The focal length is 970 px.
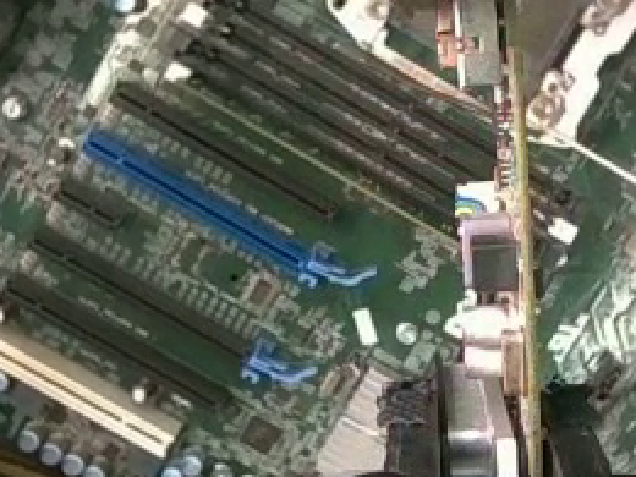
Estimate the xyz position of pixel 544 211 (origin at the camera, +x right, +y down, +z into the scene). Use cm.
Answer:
(8.2, -1.0, 34.4)

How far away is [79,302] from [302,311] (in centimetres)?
8.1

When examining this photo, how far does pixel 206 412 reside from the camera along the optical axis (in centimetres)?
37.2

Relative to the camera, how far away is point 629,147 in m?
0.34

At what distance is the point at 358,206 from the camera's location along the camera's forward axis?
35.2cm

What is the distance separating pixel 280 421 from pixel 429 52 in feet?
0.48

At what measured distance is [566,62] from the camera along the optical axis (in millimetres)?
330

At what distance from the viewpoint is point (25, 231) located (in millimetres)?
366

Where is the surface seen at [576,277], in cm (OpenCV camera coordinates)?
(9.6, 1.5, 35.2)

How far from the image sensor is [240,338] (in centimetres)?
36.4

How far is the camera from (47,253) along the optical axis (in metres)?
0.36

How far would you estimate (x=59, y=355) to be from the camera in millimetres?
371

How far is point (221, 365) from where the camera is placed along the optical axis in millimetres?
368

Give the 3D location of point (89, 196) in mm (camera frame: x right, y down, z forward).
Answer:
(-82, -16, 360)

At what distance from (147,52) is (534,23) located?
139 millimetres

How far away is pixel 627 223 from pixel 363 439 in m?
0.13

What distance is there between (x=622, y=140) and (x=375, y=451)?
5.77 inches

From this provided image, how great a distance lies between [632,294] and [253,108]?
6.10 inches
